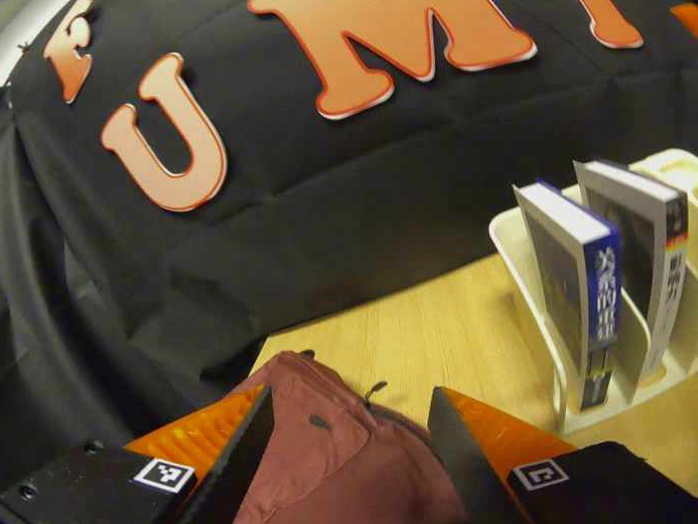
Q: What's the distance to pixel (160, 271) from the camera position in cm?
A: 62.5
Q: What's the camera's distance to pixel (217, 295) in cm?
A: 65.7
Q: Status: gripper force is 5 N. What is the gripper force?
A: The gripper force is 5 N.
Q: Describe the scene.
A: A maroon bag rests on a light wooden surface, with a cream rack holding books to the right. Behind them hangs a black cloth decorated with large orange letters. Two orange and black gripper fingers show at the bottom.
Q: What is the depth separation between the maroon schoolbag at (343, 493) and pixel (134, 138), the farther of the two in cm?
A: 21.4
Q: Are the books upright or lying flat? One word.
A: Upright
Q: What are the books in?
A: The books are in a cream-coloured plastic rack.
Q: Pixel (376, 218) and the wooden table at (443, 342): which is further from the camera?
A: pixel (376, 218)
